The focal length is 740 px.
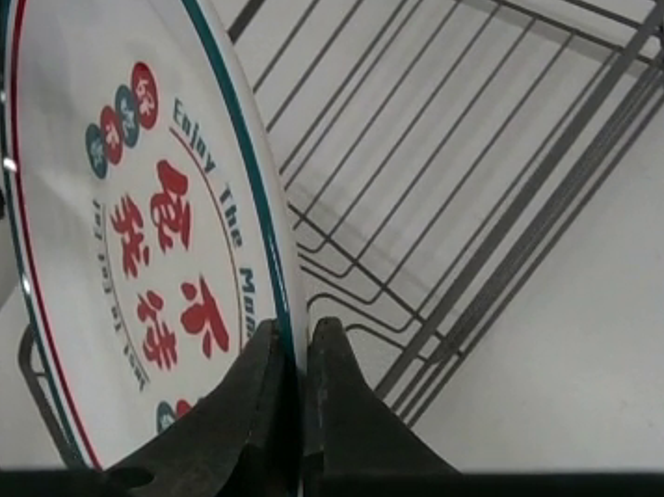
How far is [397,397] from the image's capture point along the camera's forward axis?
44.4 cm

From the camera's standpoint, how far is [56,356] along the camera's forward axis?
273 millimetres

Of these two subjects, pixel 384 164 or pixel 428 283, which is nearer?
pixel 428 283

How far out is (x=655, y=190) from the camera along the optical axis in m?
0.396

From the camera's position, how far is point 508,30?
48.5 cm

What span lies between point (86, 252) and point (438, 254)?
254 mm

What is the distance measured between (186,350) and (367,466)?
145 millimetres

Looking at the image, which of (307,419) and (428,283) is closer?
(307,419)

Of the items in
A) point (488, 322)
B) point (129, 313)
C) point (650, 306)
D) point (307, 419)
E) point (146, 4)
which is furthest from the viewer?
point (488, 322)

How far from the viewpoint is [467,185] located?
1.523 feet

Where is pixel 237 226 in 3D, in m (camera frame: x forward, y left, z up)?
(0.174, 0.022, 0.005)

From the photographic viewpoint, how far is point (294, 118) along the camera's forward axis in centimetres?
57.8

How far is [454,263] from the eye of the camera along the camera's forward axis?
1.476 ft

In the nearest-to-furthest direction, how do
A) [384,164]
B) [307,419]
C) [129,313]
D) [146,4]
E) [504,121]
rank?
[307,419]
[146,4]
[129,313]
[504,121]
[384,164]

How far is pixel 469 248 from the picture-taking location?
1.475ft

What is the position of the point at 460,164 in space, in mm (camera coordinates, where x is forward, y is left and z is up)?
(473, -82, 54)

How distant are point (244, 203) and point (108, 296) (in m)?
0.110

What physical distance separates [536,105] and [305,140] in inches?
7.14

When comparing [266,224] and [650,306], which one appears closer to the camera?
[266,224]

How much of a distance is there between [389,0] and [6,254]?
0.482m

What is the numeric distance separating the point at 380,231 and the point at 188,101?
32.0 centimetres

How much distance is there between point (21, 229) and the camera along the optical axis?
27.5 centimetres

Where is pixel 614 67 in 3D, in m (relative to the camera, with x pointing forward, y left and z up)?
(0.313, -0.121, 0.077)
